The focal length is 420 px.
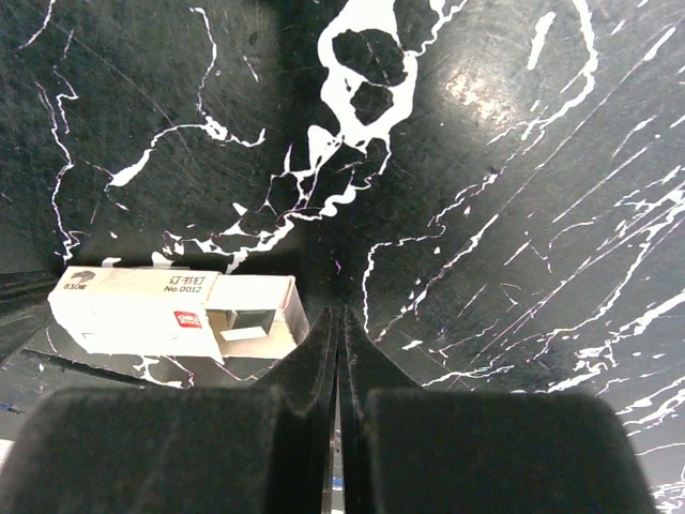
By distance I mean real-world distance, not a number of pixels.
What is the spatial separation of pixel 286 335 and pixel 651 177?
0.383 ft

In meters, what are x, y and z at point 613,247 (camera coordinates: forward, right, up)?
(0.127, 0.082, 0.004)

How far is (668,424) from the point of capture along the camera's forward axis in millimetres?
202

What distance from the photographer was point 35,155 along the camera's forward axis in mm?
117

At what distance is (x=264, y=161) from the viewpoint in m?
0.113

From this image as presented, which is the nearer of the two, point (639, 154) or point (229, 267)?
point (639, 154)

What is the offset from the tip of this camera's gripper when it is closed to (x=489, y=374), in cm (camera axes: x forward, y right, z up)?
(3.1, 6.5, -2.9)

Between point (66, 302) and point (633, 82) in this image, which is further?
point (66, 302)

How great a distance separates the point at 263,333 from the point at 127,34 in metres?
0.092

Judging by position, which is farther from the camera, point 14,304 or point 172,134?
point 14,304

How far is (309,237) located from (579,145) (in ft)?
0.255

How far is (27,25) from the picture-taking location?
0.304 ft

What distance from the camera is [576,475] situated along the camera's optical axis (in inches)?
1.17

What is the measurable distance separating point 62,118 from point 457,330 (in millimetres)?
143

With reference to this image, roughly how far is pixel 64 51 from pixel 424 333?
0.140 metres

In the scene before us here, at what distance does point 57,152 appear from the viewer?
116 mm

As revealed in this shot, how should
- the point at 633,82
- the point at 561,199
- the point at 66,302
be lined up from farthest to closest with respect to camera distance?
the point at 66,302 > the point at 561,199 > the point at 633,82

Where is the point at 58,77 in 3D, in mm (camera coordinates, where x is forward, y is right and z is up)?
(101, -69, 44)

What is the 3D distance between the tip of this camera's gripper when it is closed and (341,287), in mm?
11

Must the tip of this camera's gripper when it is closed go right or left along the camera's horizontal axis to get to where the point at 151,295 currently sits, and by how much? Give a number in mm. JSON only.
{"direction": "left", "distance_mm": 60}

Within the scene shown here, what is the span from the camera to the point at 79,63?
3.85 inches

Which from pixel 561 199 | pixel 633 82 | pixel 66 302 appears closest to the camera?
pixel 633 82

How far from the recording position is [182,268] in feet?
0.477

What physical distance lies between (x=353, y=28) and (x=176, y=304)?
0.095 metres

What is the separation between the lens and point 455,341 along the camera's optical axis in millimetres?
165

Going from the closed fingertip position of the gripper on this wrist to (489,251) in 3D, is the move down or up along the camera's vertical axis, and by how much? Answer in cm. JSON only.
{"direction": "up", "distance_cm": 2.3}

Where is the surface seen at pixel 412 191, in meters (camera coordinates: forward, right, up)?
(0.117, 0.019, 0.019)
